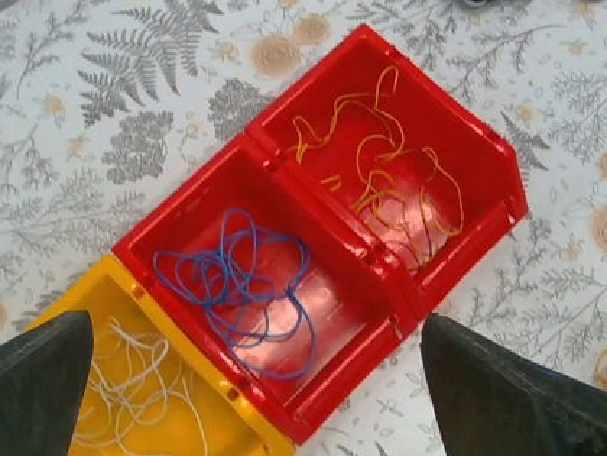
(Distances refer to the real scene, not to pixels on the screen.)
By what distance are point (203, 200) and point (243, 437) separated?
0.17 metres

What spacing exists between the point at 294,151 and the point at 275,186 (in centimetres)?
7.5

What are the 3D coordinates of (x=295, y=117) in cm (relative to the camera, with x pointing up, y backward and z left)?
(8.0, -42.0, 0.6)

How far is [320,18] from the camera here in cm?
50.6

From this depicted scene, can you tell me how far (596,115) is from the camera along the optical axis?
492mm

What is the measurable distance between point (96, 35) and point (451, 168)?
0.32 meters

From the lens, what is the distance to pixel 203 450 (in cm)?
39.8

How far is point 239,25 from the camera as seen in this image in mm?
501

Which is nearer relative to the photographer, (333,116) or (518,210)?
(518,210)

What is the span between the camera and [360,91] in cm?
46.0

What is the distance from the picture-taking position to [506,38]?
50.8 cm

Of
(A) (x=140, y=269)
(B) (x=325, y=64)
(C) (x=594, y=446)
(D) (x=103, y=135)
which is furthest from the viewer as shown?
(D) (x=103, y=135)

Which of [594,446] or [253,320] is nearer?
[594,446]

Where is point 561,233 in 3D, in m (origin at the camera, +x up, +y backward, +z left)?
(-0.005, -0.462, -0.203)

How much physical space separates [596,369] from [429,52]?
0.942 ft

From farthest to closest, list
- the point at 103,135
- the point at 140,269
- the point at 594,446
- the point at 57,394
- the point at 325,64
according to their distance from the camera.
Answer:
the point at 103,135, the point at 325,64, the point at 140,269, the point at 57,394, the point at 594,446

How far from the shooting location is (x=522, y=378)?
9.8 centimetres

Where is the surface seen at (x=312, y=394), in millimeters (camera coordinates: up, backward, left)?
(-111, -376, -6)

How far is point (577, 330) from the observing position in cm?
44.2

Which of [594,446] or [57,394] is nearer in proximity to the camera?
[594,446]

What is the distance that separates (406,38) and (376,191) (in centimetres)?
14.5

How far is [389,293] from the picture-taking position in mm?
373
